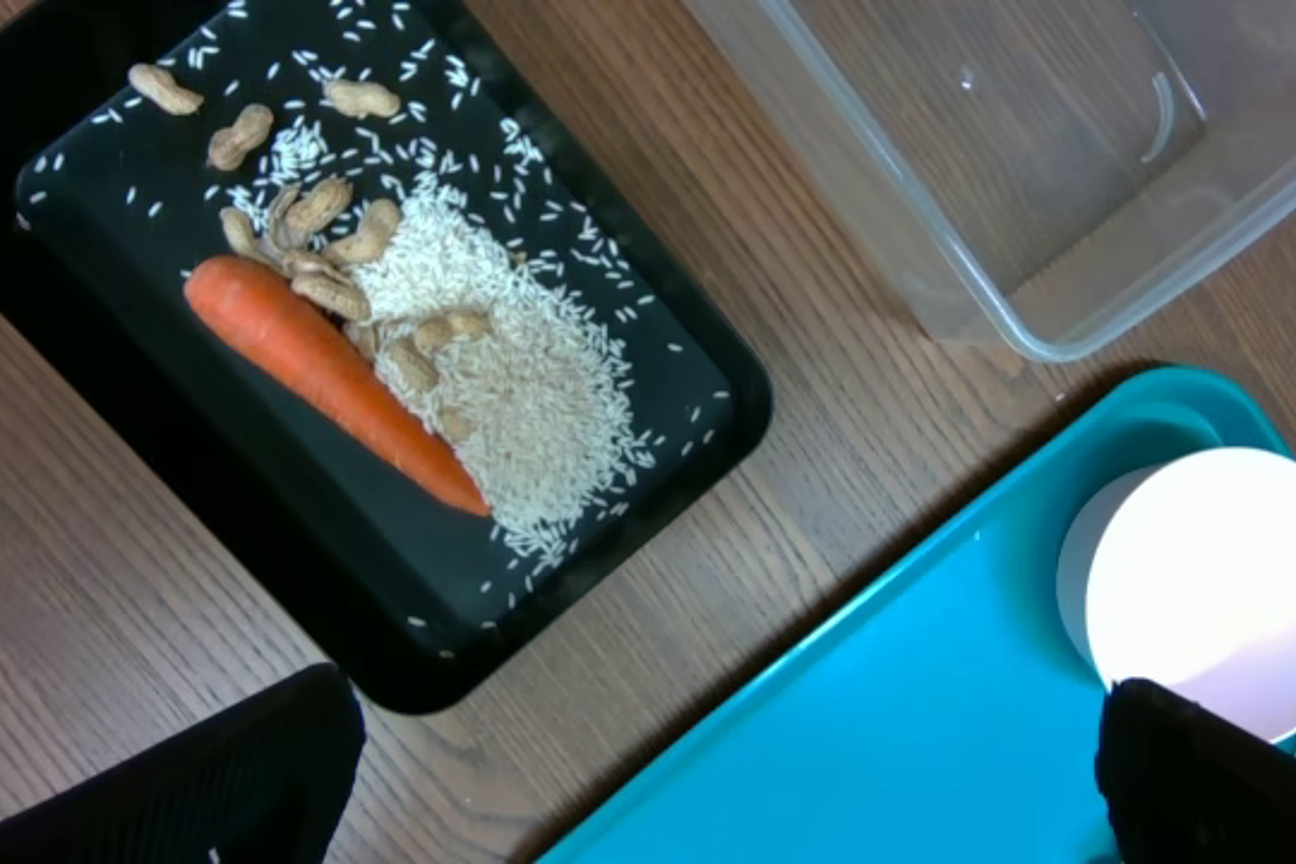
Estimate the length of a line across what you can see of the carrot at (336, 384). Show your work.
Real span ≈ 13.4 cm
Endpoints: (201, 264), (483, 515)
Span in the image = √((483 − 201)² + (515 − 264)²) = 378 px
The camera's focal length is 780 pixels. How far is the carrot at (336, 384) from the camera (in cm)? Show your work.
Distance = focal length × real span / span in the image = 780 × 13.4 / 378 = 27.7 cm
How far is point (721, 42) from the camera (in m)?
0.312
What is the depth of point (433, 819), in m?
0.323
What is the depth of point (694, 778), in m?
0.328
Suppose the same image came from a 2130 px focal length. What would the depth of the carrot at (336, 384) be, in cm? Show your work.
Distance = focal length × real span / span in the image = 2130 × 13.4 / 378 = 75.5 cm
